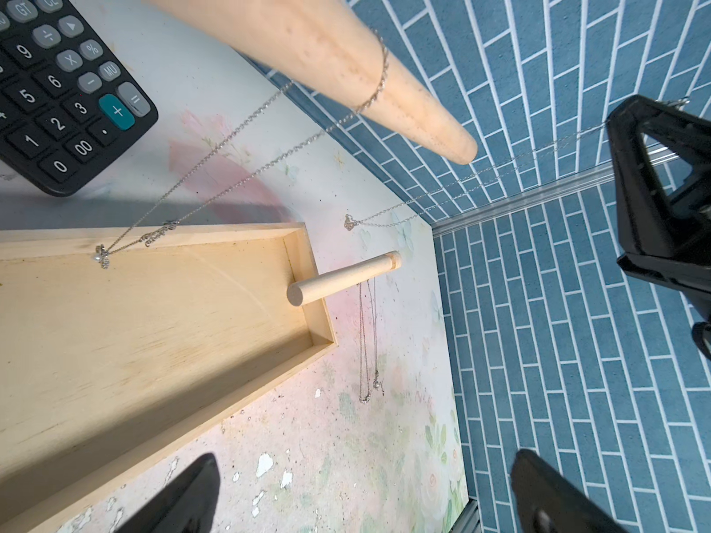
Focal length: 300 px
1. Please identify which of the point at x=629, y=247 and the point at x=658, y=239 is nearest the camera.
The point at x=658, y=239
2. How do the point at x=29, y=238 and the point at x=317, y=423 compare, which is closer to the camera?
The point at x=29, y=238
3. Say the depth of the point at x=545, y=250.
765 millimeters
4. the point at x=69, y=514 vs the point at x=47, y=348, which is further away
The point at x=47, y=348
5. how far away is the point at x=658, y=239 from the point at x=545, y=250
695 millimeters
